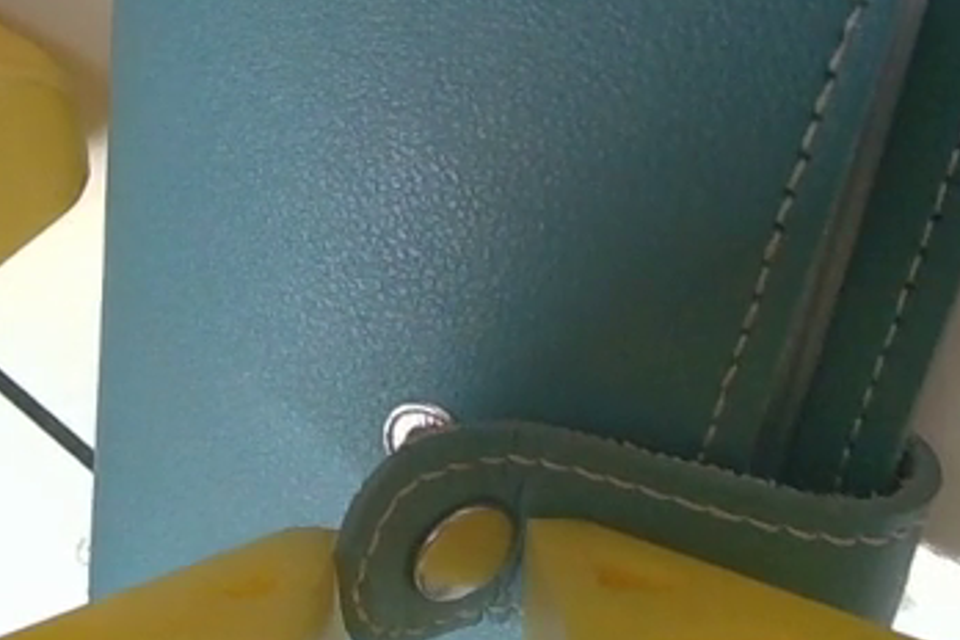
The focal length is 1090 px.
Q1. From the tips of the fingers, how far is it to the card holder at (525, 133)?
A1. 3.9 centimetres

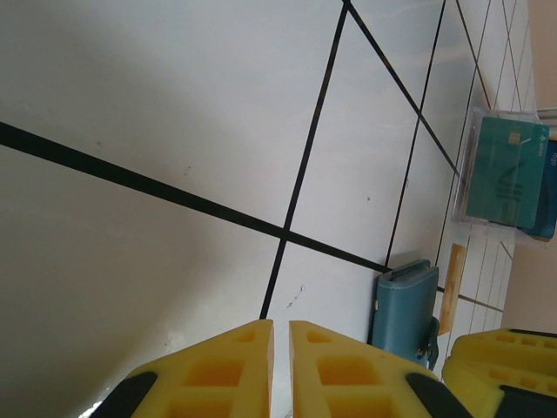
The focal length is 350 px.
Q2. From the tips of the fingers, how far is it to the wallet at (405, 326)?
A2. 12.6 centimetres

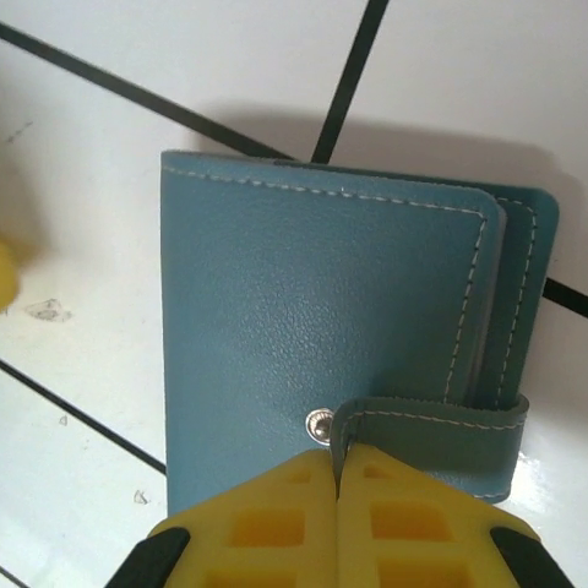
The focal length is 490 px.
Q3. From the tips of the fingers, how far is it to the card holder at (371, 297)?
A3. 3.5 centimetres

